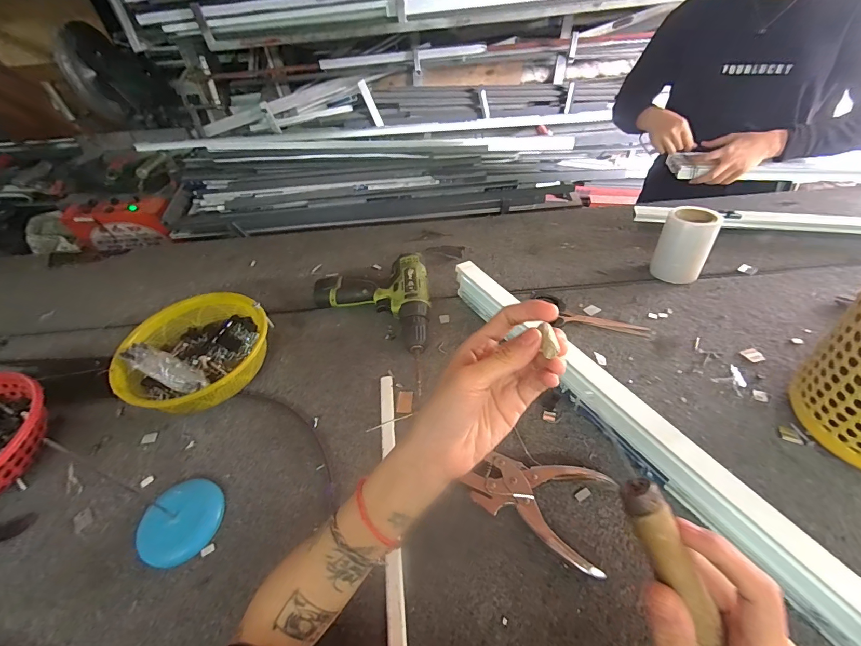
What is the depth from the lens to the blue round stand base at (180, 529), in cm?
40.2
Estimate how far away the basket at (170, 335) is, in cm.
52.7
